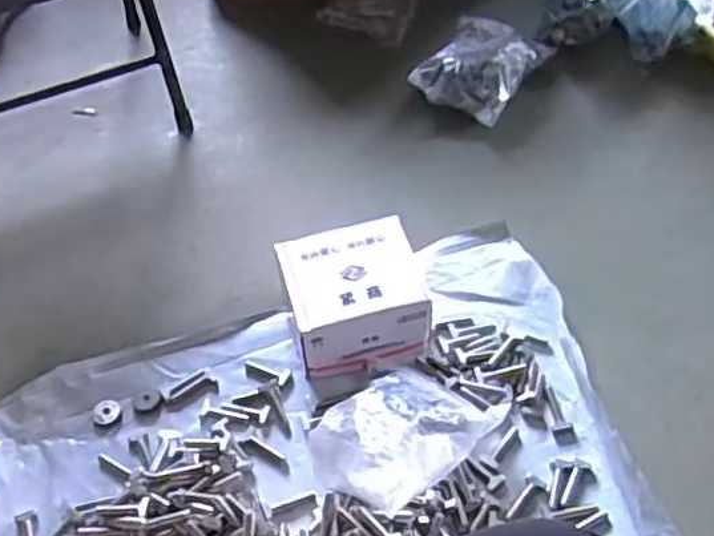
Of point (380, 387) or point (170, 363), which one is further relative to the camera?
point (170, 363)

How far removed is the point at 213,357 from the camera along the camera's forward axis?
861 millimetres

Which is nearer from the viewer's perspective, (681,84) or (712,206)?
(712,206)

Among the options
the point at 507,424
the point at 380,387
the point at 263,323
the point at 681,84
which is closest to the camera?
the point at 380,387

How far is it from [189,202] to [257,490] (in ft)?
1.436

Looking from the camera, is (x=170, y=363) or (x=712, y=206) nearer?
(x=170, y=363)

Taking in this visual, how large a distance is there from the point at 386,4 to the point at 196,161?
0.465 meters

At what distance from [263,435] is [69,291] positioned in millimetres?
320

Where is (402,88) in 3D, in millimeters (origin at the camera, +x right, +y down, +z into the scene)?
(65, -266, 1175)

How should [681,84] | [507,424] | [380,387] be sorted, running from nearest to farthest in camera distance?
[380,387], [507,424], [681,84]

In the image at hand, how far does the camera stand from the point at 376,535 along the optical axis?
2.245 ft

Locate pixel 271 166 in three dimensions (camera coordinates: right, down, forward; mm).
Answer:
(-123, -139, 1085)

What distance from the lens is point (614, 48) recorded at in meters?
1.271

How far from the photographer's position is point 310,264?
83.1 cm

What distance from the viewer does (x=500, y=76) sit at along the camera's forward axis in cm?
109.4

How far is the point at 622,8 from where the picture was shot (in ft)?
3.913

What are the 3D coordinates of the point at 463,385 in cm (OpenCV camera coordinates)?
(11.2, 12.8, 81.4)

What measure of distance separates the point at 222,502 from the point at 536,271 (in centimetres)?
45.5

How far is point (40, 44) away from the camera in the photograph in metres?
1.338

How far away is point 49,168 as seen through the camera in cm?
107.9

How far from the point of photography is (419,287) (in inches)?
31.66

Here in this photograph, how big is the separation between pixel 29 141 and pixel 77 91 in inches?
4.78

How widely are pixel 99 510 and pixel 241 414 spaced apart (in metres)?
0.173
